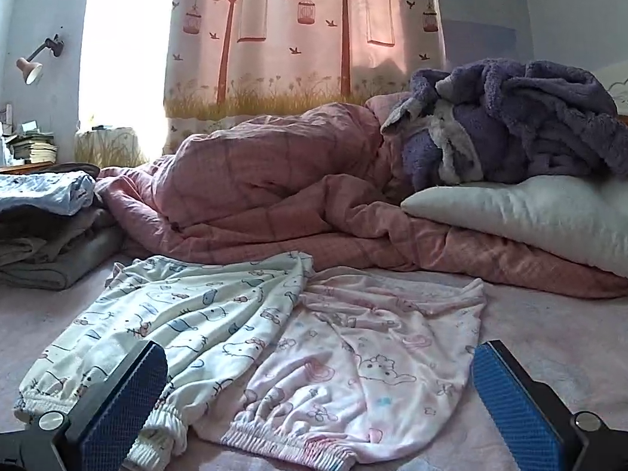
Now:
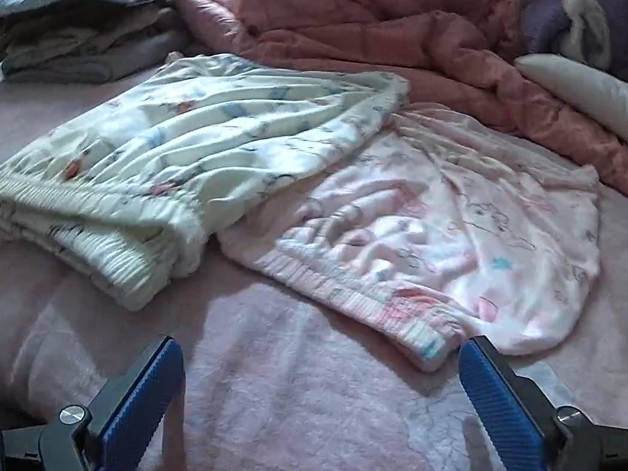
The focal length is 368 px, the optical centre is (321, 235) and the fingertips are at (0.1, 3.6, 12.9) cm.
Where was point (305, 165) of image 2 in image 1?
[238, 368]
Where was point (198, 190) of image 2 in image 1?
[175, 403]
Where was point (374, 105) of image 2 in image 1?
[285, 291]
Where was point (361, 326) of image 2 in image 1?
[292, 464]
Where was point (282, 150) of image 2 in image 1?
[221, 358]
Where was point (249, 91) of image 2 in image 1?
[187, 303]
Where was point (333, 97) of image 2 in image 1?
[252, 291]
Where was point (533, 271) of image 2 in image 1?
[409, 398]
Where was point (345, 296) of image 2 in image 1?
[279, 449]
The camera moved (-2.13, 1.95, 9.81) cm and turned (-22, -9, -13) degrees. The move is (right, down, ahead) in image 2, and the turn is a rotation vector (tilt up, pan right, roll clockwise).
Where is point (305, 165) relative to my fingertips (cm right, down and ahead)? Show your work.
Match in image 1: (238, 368)
Lens distortion: too large to triangulate
Depth ≈ 19.8 cm
Right of the camera = (x − centre x) × depth / focal length = (305 − 321) × 19.8 / 368 = -0.9 cm
Down from the camera = (y − centre y) × depth / focal length = (165 − 235) × 19.8 / 368 = -3.8 cm
Offset = (right, down, depth) − fingertips = (-0.9, -3.8, 19.8) − (0.1, 3.6, 12.9) = (-1.0, -7.4, 6.9) cm
Between the fingers? no
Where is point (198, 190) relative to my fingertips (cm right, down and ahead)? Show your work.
Match in image 1: (175, 403)
Lens distortion: too large to triangulate
Depth ≈ 14.6 cm
Right of the camera ≈ -5.1 cm
Down from the camera ≈ -1.9 cm
Offset = (right, down, depth) − fingertips = (-5.1, -1.9, 14.6) − (0.1, 3.6, 12.9) = (-5.2, -5.5, 1.7) cm
Between the fingers? no
